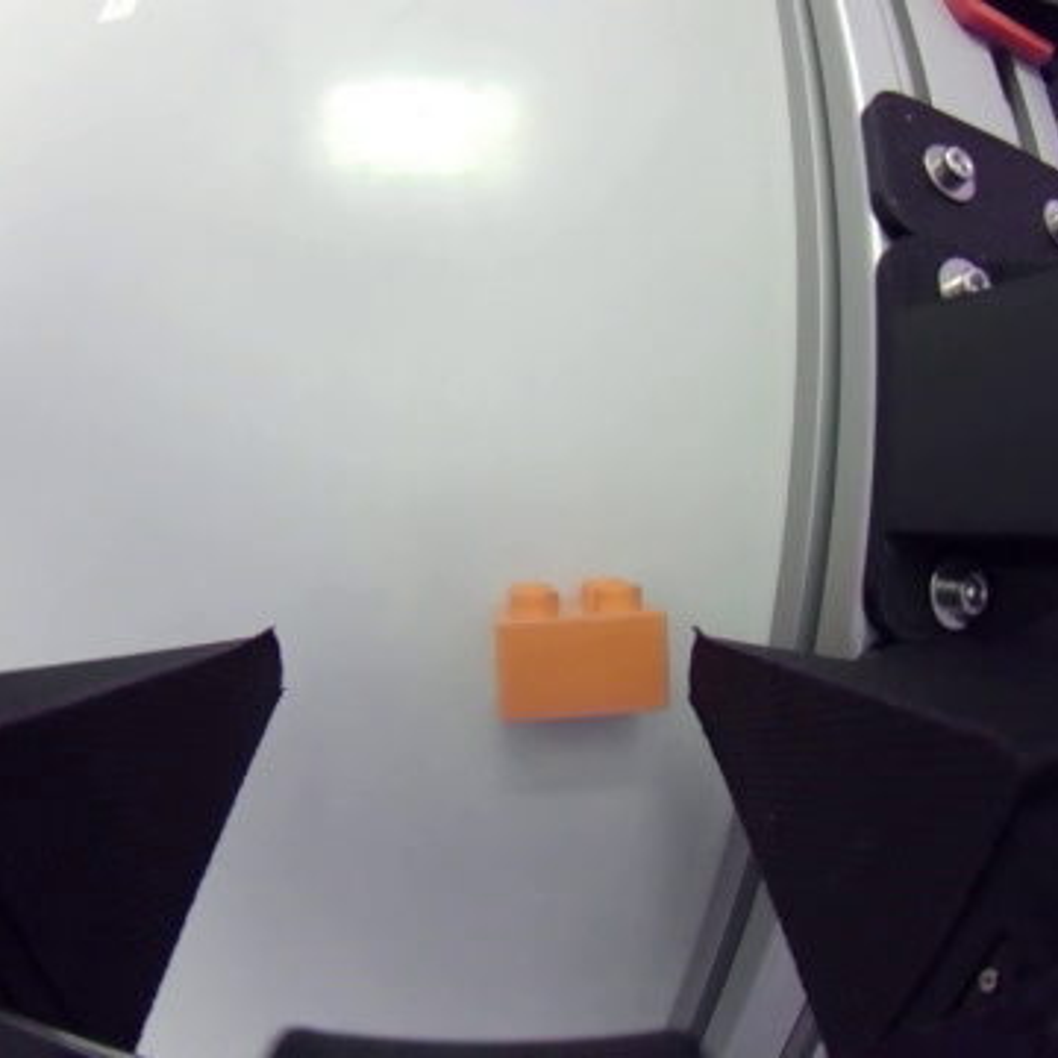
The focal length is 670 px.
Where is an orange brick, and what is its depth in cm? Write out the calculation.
Location: (580, 648)
Edge pixels: (494, 655), (667, 643)
Size in pixels = sqrt((667 - 494)^2 + (655 - 643)^2) = 173 px
True size: about 3.2 cm
Distance from the camera = focal length * true size / size in pixels = 670 * 3.2 / 173 = 12.4 cm
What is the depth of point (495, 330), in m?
0.153
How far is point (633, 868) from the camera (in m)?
0.142
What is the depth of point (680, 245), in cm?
15.5
